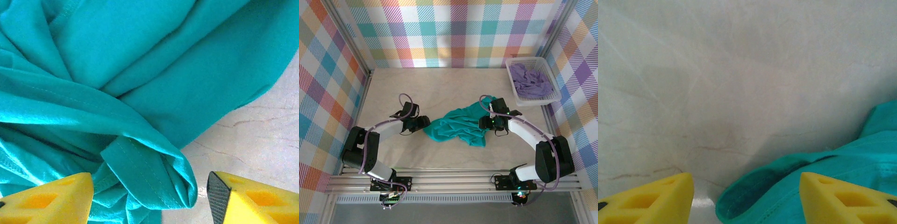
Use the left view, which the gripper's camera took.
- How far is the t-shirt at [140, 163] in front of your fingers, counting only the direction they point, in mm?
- about 11 mm
